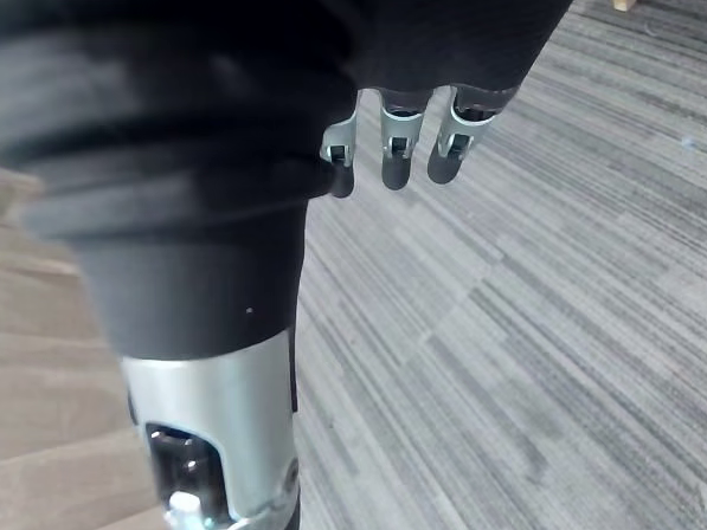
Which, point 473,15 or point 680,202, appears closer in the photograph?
point 473,15

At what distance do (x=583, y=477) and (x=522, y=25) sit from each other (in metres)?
0.646

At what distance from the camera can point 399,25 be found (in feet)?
0.222

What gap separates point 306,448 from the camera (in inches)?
33.15

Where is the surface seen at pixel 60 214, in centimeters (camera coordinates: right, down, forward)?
(-4.0, -0.7, 4.9)

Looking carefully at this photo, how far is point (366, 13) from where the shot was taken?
6.1cm

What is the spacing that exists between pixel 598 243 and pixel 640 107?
0.752ft

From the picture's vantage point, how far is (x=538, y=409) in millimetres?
577

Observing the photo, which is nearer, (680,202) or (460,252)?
(680,202)

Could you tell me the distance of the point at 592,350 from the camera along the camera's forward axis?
0.550 meters

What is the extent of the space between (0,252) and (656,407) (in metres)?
1.467

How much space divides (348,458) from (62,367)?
2.264ft

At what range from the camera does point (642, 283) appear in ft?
1.738

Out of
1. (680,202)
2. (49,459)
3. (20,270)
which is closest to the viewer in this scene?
(680,202)

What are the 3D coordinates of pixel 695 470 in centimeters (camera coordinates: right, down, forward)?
(43.5, 26.2, 45.2)

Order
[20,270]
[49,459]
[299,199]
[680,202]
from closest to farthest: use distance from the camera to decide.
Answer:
[299,199] → [680,202] → [49,459] → [20,270]

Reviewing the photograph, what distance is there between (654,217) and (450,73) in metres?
0.618

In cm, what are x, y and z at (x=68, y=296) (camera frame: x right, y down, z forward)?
(-78.6, 8.6, 98.5)

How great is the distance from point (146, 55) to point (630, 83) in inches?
30.75

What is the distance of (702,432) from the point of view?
17.97 inches

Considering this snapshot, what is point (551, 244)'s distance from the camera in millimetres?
619

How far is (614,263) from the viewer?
55.8 cm

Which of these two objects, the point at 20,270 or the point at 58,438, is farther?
the point at 20,270
